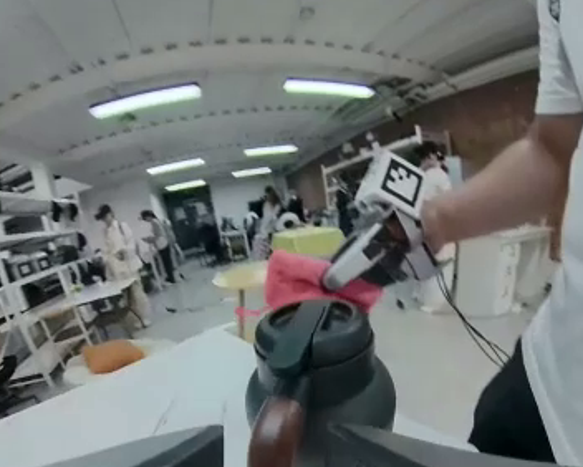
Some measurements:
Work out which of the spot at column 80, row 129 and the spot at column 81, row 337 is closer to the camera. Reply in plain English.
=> I'd say the spot at column 81, row 337.
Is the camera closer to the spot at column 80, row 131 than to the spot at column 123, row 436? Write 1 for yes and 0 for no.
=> 0
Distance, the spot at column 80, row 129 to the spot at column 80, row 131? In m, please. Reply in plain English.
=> Around 0.06 meters.
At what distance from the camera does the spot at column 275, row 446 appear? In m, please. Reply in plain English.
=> The camera is 0.10 meters from the spot at column 275, row 446.
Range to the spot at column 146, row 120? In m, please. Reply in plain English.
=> 3.61 meters from the camera.
